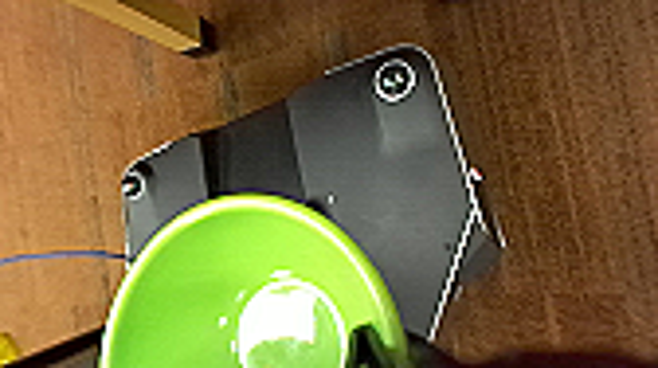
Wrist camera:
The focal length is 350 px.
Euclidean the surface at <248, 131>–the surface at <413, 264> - 36.5 cm.
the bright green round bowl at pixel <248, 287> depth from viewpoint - 17.5 cm.
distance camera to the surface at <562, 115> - 63.7 cm.
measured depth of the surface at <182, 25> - 80.4 cm.
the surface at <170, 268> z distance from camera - 14.7 cm.
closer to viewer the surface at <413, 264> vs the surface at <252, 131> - The surface at <413, 264>.
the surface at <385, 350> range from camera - 12.6 cm.
